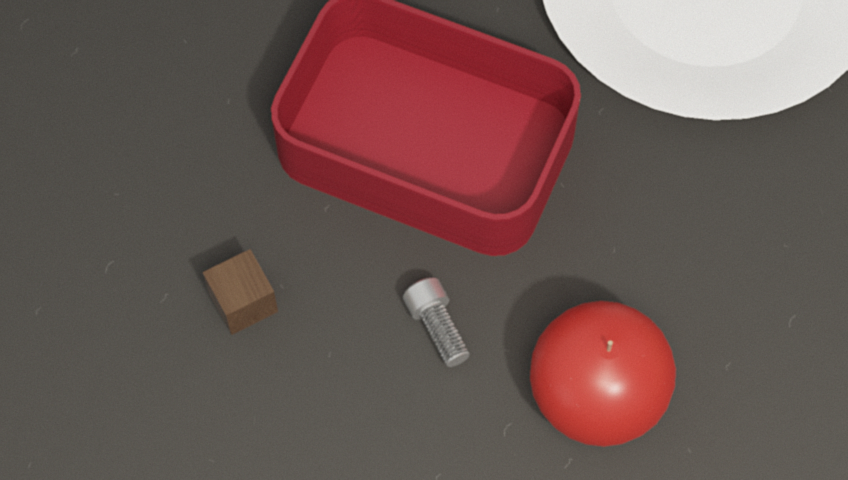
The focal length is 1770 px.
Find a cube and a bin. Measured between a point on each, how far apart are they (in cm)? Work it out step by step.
Cube: at (240, 291), depth: about 106.2 cm
Bin: at (426, 122), depth: about 114.2 cm
Gap in the image plane: about 15.4 cm
Depth gap = 114.2 - 106.2 = 8.0 cm
Distance = sqrt(gap in the image plane^2 + depth gap^2) = sqrt(15.4^2 + 8.0^2) = 17.4 cm
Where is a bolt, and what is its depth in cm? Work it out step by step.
Location: (436, 318)
Opposite edges: (417, 282), (459, 362)
Size in the image = sqrt((459 - 417)^2 + (362 - 282)^2) = 90 px
True size: about 5.5 cm
Distance = focal length * true size / size in the image = 1770 * 5.5 / 90 = 108.2 cm
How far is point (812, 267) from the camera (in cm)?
110.2
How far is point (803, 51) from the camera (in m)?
1.16
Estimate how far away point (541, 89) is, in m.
1.14
